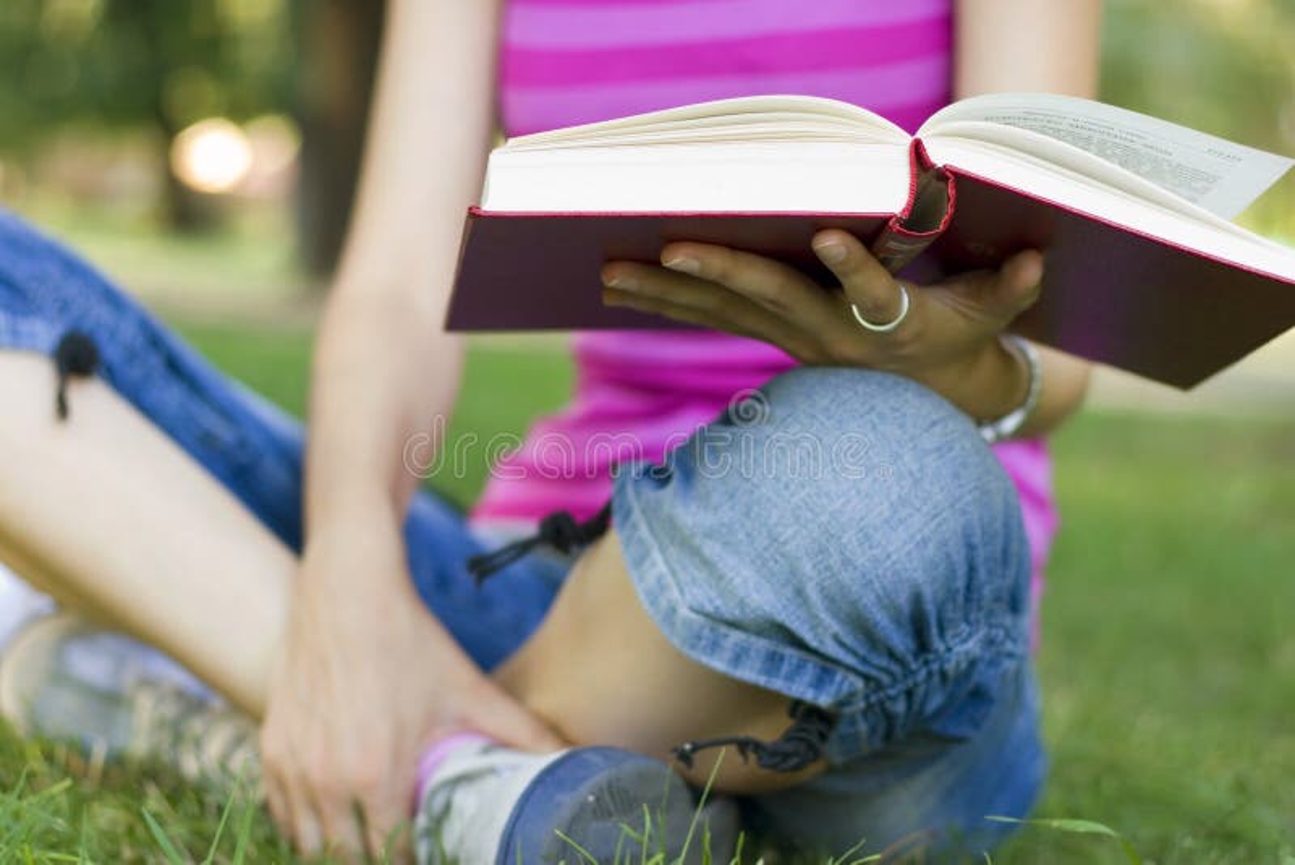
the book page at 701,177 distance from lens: 77 centimeters.
